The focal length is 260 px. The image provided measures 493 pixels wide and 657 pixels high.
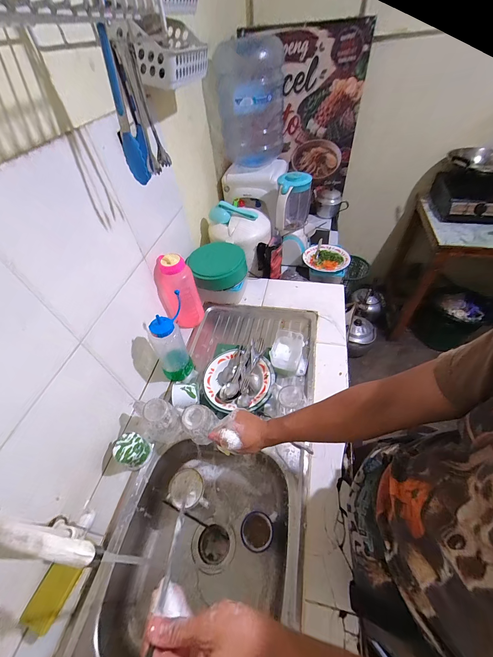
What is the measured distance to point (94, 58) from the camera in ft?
1.65

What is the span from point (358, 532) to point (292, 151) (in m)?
1.79

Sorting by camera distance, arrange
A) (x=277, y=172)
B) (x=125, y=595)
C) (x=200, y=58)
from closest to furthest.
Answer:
(x=125, y=595), (x=200, y=58), (x=277, y=172)

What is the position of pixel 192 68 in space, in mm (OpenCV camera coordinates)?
(-161, -781, 773)

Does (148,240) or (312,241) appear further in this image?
(312,241)

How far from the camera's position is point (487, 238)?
49.19 inches

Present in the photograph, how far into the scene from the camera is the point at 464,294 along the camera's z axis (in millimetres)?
1634

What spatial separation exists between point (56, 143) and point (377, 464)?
83.2cm

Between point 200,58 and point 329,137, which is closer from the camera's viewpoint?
point 200,58

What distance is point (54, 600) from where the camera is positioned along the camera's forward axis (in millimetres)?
481

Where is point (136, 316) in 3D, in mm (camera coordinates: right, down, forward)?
(-321, -34, 749)

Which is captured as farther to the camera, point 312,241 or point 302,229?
point 312,241

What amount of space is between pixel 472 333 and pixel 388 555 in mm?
1690

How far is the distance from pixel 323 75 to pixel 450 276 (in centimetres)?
134.4

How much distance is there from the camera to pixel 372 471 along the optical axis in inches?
18.93

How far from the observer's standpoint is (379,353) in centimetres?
182.6

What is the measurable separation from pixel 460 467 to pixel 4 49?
0.82m

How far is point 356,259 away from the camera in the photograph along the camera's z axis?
6.647 ft

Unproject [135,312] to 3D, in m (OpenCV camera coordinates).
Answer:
(-0.321, -0.046, 0.745)

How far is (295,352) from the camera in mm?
788

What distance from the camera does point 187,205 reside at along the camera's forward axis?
3.352ft

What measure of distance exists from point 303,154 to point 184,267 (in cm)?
119.9

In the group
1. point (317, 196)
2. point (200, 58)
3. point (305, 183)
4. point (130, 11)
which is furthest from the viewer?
point (317, 196)
